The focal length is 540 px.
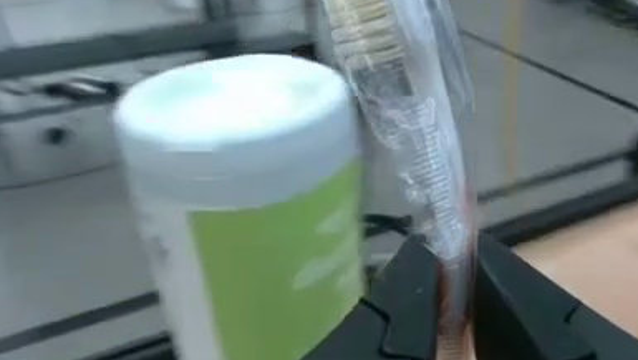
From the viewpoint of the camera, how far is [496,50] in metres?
3.742

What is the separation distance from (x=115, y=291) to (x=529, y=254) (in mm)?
1659

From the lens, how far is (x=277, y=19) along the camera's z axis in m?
2.768

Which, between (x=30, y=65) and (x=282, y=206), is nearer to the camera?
(x=282, y=206)

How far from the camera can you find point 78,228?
2215mm

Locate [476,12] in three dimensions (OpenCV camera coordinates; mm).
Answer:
(1440, -1534, 4713)

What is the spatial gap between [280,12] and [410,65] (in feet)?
9.399

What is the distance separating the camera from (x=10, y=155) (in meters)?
2.834

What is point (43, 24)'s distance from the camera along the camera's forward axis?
119.53 inches

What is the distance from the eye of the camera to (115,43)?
98.52 inches

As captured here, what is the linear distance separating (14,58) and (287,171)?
2.521 metres

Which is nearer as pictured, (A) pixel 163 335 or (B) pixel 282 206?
(B) pixel 282 206

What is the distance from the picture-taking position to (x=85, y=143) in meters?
2.889

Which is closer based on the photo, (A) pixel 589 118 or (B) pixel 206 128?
(B) pixel 206 128

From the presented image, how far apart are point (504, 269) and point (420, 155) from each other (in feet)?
0.077

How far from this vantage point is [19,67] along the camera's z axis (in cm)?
239.5

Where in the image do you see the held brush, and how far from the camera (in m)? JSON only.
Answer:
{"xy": [425, 57], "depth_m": 0.084}

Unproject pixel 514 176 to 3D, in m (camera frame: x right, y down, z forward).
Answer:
(0.853, -0.013, 2.248)
